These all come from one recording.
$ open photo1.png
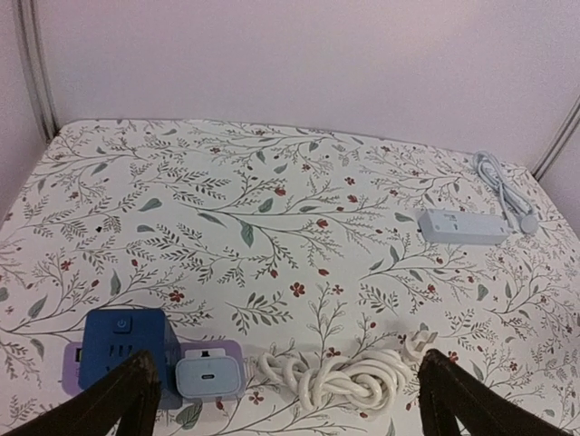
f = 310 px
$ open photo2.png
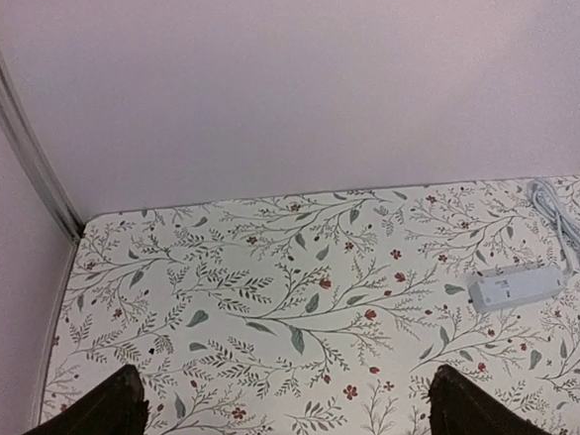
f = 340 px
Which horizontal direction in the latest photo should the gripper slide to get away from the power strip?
left
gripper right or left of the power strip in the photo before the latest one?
left
